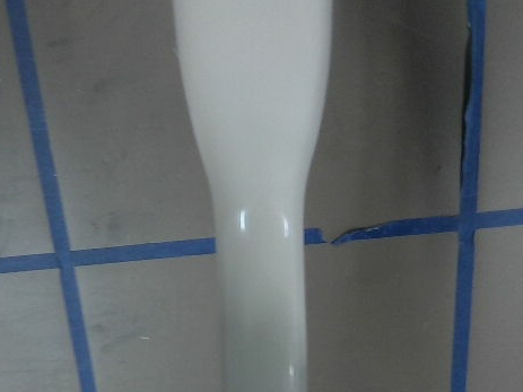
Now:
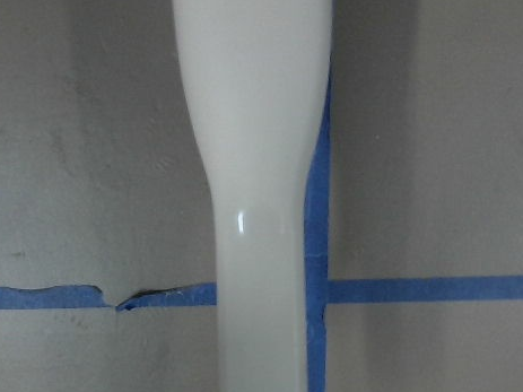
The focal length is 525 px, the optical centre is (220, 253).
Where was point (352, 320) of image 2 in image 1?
[492, 239]
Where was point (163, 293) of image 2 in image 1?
[364, 229]
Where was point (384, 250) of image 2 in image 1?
[514, 189]
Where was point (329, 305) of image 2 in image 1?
[477, 231]
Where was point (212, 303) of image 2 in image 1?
[397, 234]
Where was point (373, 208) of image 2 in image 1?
[507, 161]
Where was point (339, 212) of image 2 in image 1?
[485, 165]
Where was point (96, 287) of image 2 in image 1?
[318, 229]
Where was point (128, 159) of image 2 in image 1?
[346, 139]
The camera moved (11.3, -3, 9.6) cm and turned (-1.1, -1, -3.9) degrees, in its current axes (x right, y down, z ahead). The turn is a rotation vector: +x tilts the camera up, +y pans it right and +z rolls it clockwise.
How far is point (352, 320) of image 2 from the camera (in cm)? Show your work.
Same point in image 1: (492, 239)
Lens distortion: small
With the camera's turn undone = (492, 239) rotated by (1.1, 1, 3.9) degrees = (504, 248)
Parallax in x = 504 - 352 = 152 px
Pixels from centre = 504 - 220 = 284 px
Depth = (focal length * move right - pixels from centre * move ahead) / parallax = (525 * 11.3 - 284 * 9.6) / 152 = (5932.5 - 2726.4) / 152 = 3206.1 / 152 = 21.1 cm
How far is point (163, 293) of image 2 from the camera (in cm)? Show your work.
Same point in image 1: (364, 229)
Lens distortion: small
With the camera's turn undone = (364, 229) rotated by (1.1, 1, 3.9) degrees = (376, 229)
Parallax in x = 376 - 163 = 213 px
Pixels from centre = 376 - 220 = 156 px
Depth = (focal length * move right - pixels from centre * move ahead) / parallax = (525 * 11.3 - 156 * 9.6) / 213 = (5932.5 - 1497.6) / 213 = 4434.9 / 213 = 20.8 cm
